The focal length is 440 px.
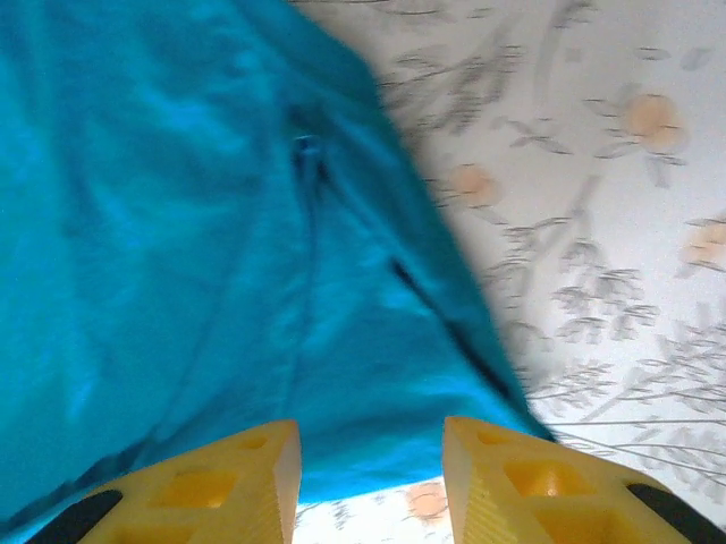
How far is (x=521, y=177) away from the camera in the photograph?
152 millimetres

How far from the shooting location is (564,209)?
15.0cm

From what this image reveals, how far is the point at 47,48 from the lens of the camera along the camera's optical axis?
0.189 metres

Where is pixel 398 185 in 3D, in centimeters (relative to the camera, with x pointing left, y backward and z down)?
(-1.1, -15.5, -3.0)

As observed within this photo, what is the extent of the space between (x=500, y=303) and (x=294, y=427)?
0.101 metres

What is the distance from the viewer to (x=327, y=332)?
7.02 inches

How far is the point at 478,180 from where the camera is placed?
0.157 metres

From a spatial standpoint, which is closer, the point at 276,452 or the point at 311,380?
the point at 276,452

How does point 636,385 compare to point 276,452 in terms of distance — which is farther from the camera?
point 636,385

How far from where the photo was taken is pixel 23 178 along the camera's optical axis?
21.7cm

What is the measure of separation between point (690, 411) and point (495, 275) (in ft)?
0.264

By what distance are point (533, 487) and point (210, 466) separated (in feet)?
0.174

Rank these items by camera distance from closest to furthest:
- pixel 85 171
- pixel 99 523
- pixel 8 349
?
1. pixel 99 523
2. pixel 85 171
3. pixel 8 349

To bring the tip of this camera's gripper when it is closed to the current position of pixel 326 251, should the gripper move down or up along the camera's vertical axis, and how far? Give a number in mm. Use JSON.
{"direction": "up", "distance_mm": 43}

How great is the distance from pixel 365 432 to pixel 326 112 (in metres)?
0.123

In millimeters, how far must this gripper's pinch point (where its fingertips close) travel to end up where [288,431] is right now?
19

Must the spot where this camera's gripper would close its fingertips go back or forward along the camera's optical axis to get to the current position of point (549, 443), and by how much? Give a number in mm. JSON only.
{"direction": "back", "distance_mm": 17}

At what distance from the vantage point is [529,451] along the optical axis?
0.073m

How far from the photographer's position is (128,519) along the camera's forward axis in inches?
2.27

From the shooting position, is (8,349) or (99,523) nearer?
(99,523)

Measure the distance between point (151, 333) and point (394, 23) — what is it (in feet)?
0.568

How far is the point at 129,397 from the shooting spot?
0.734 feet

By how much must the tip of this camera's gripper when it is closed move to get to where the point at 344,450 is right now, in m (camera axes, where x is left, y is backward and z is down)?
(0.010, -0.083, 0.036)

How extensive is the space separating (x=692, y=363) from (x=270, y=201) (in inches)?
6.37

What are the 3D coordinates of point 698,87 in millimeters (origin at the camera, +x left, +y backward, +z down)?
(-101, -133, -56)

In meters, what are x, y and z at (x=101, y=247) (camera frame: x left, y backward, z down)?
(0.127, -0.211, -0.012)

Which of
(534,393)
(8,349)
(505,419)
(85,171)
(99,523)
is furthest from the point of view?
(8,349)
